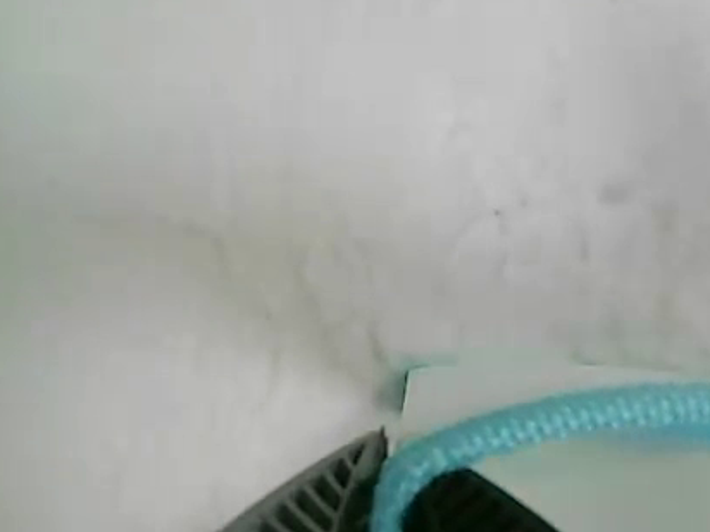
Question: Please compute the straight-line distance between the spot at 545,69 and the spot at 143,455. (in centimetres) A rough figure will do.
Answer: That's roughly 21 centimetres.

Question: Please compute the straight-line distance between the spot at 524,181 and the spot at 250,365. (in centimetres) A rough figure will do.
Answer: That's roughly 13 centimetres.

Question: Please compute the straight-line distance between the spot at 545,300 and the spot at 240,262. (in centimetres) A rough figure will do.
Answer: That's roughly 12 centimetres.

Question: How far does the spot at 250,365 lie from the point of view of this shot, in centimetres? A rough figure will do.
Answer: 30 centimetres.

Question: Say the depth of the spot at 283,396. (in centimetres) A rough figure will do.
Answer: I'd say 29 centimetres.

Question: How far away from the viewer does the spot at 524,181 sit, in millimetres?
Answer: About 298 millimetres from the camera.

